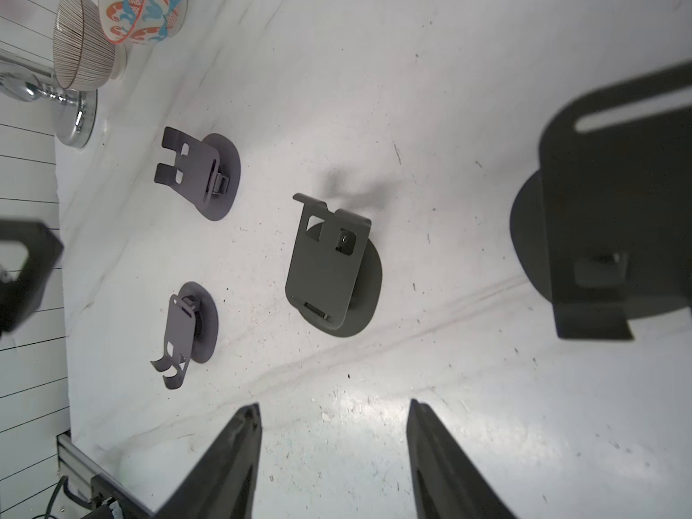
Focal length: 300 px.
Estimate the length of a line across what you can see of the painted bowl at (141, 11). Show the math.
Actual size ≈ 9.7 cm
Edges: (100, 14), (185, 14)
Apparent size = 185 − 100 = 85 px
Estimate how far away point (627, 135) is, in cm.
7.5
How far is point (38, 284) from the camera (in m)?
0.15
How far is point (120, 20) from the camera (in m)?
0.34
